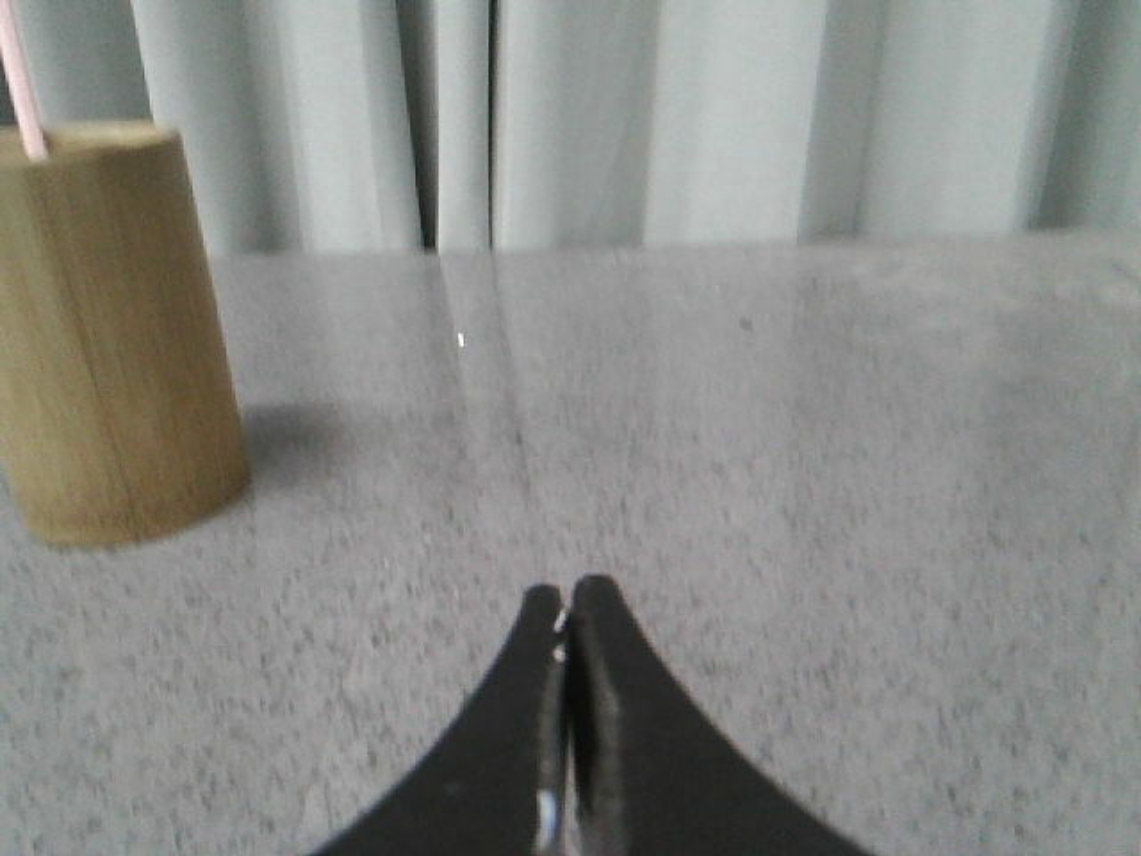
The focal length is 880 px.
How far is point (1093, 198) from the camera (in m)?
0.681
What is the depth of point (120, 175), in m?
0.270
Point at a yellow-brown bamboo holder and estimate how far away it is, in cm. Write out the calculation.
Location: (120, 427)
Edge pixels: (102, 124), (129, 541)
Apparent size = √((129 - 102)² + (541 - 124)²) = 418 px
Actual size ≈ 15.1 cm
Depth = focal length · actual size / apparent size = 880 · 15.1 / 418 = 31.8 cm
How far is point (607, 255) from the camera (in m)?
0.651
